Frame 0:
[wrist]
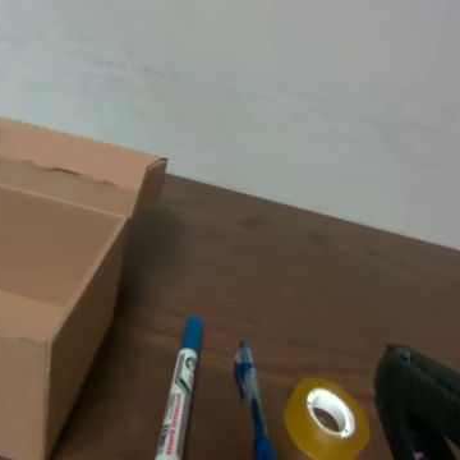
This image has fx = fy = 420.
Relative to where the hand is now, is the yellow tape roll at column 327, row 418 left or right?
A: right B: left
A
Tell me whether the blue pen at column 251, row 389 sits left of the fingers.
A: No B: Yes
A
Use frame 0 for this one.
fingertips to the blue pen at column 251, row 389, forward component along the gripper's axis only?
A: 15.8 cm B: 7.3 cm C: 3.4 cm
A
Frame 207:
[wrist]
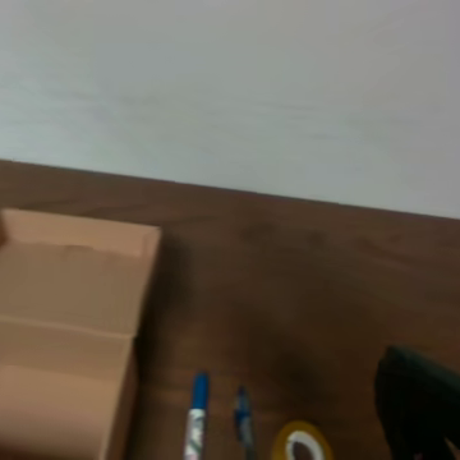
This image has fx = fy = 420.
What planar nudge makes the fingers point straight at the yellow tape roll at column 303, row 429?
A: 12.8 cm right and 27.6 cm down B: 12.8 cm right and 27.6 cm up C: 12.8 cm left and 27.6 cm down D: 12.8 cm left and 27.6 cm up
A
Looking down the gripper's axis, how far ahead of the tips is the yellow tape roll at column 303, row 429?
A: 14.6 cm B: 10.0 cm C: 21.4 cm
C
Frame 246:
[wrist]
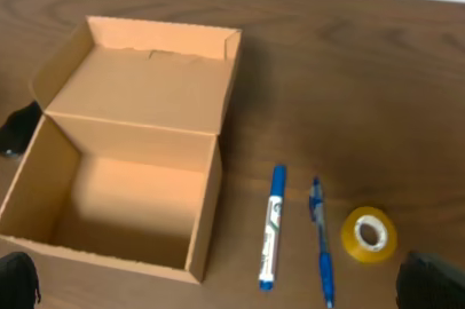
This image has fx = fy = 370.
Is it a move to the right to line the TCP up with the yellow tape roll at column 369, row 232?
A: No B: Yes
B
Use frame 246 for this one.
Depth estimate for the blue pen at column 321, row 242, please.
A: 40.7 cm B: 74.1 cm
A
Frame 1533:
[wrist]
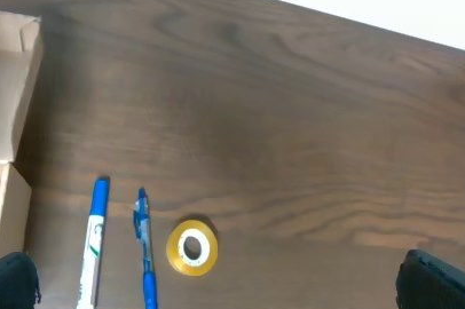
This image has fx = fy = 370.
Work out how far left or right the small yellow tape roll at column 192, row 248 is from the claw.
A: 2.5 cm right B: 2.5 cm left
B
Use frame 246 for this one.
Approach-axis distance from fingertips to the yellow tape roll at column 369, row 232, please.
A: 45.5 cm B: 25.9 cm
B
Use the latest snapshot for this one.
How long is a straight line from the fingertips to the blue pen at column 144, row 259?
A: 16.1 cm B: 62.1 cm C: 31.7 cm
C
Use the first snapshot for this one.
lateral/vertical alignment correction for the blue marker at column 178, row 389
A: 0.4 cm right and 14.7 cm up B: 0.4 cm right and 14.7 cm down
B
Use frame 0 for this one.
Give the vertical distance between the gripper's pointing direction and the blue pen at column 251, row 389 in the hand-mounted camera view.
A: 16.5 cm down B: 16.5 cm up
A
